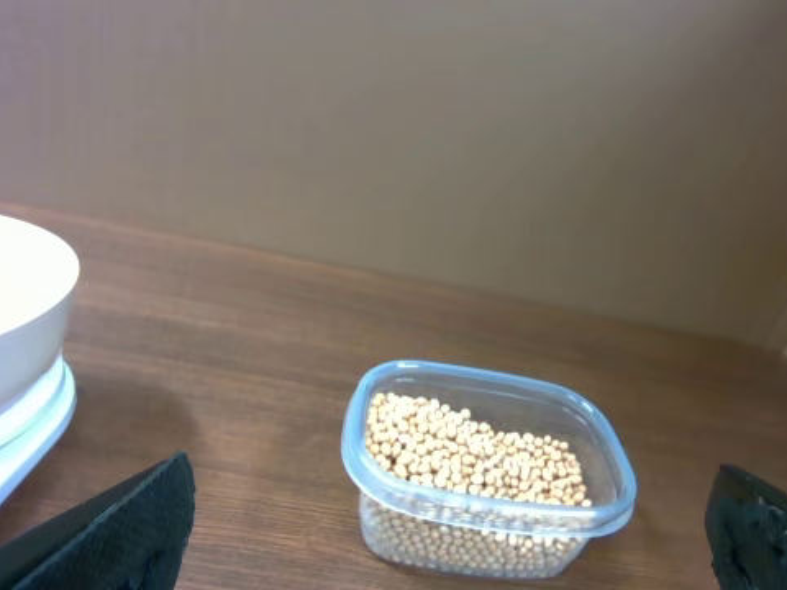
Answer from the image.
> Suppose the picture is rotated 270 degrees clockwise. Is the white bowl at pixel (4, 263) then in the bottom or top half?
bottom
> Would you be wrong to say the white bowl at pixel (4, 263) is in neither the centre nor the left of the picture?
yes
